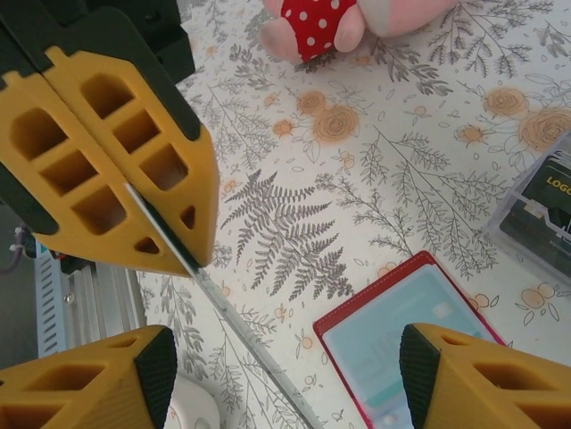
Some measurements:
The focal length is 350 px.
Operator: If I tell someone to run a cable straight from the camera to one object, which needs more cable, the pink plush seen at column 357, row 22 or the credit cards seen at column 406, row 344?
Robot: the pink plush
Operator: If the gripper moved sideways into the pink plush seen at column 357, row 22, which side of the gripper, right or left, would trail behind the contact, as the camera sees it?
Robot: left
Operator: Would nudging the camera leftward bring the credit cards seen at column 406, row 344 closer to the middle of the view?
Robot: no
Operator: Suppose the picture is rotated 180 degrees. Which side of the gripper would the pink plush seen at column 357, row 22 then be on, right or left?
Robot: left
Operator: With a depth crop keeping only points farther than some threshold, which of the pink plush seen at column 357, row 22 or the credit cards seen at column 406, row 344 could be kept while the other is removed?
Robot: the pink plush
